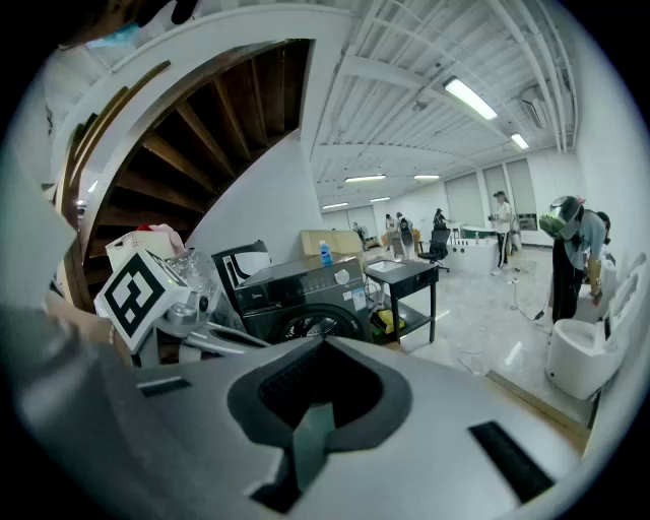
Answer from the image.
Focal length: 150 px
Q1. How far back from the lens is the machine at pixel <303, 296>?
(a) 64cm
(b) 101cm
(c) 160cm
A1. a

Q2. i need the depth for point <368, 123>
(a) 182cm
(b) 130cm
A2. a

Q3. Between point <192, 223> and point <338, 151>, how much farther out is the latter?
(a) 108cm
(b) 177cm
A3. a

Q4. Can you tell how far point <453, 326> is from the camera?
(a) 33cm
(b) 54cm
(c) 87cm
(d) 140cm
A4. d

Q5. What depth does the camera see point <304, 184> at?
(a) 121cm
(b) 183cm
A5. b

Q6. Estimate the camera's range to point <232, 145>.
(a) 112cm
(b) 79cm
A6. a

